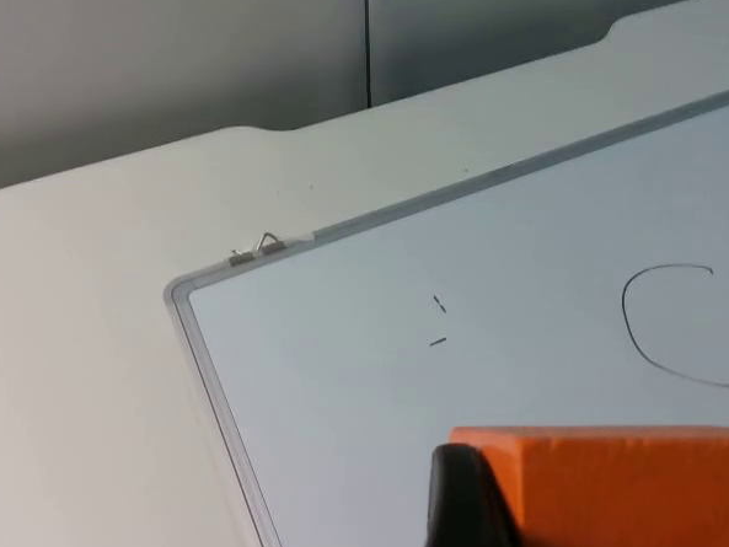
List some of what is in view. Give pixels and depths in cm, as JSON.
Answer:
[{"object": "orange cube", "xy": [616, 491], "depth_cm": 10.1}]

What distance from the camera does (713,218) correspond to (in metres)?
0.597

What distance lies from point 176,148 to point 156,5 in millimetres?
122

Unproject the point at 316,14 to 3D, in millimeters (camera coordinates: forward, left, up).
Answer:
(705, 44, 240)

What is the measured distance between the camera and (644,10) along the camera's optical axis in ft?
2.787

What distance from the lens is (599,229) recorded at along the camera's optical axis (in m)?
0.595

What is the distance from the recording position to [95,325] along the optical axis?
21.97 inches

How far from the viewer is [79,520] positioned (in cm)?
45.7

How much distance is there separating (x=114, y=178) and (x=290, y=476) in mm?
337

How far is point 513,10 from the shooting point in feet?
2.575

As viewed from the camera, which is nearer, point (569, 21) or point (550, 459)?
point (550, 459)

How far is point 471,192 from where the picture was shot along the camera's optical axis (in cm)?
63.3

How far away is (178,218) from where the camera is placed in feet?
2.069

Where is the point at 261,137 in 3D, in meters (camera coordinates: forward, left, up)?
(0.700, 0.096, 0.126)

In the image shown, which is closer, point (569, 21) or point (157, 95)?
point (157, 95)

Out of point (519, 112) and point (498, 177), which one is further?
point (519, 112)

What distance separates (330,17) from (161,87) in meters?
0.170
